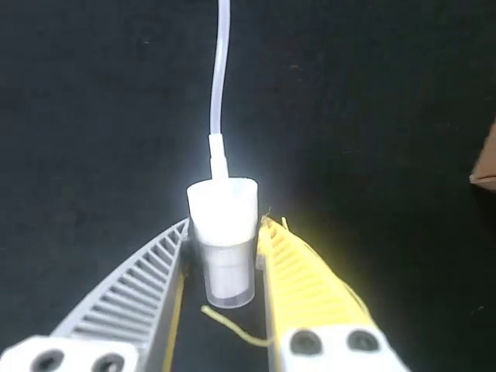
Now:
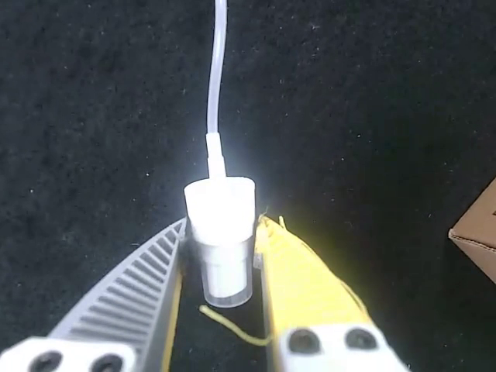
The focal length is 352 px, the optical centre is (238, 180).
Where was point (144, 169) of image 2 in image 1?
hidden
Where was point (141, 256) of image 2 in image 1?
on the gripper
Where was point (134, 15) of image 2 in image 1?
[172, 114]
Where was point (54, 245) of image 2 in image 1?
hidden
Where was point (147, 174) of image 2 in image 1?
hidden
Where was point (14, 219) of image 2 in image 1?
hidden
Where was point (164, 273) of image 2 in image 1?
on the gripper
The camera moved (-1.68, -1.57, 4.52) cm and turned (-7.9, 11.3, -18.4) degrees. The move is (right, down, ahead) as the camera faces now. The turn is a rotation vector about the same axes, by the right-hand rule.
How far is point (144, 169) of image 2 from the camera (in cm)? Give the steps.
Same point in image 1: hidden, so can't triangulate
Estimated depth ≈ 14.8 cm
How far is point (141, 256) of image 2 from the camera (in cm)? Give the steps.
Same point in image 1: it moves with the camera, so can't triangulate
Estimated depth ≈ 10.6 cm
